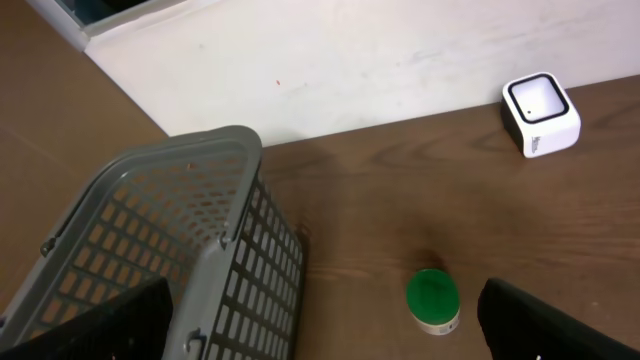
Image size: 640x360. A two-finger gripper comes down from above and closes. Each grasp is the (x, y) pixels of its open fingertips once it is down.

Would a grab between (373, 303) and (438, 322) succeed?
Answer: No

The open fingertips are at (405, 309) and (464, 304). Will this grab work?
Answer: Yes

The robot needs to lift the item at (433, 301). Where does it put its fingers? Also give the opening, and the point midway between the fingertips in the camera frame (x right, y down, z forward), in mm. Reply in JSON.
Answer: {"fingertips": [[402, 307], [466, 296]], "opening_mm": 85, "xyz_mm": [149, 163, 432]}

